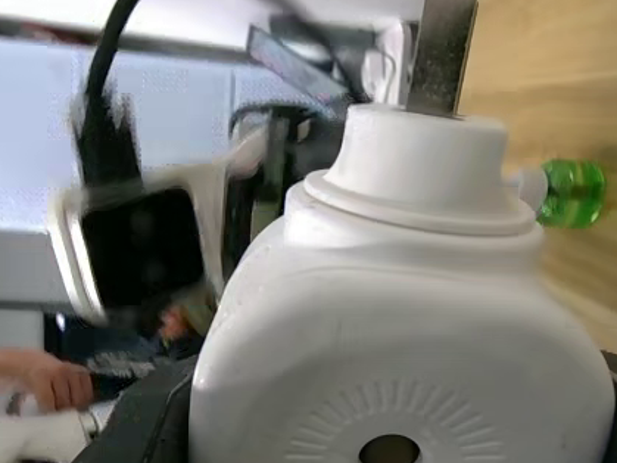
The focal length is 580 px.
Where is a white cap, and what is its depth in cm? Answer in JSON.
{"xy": [415, 171], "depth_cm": 7.1}
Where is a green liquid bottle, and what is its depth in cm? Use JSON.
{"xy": [573, 202], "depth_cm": 36.4}
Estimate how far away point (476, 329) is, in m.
0.069
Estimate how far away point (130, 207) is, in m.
0.203
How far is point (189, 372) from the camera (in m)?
0.086
